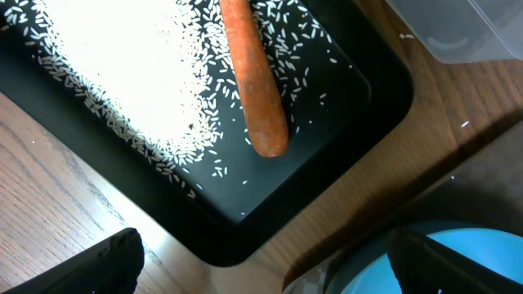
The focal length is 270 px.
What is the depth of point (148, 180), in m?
0.199
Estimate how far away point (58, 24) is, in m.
0.183
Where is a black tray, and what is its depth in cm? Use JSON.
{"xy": [200, 221], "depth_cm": 21.2}
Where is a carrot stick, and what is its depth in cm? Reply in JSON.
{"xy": [260, 99], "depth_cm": 17.9}
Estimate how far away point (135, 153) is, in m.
0.203
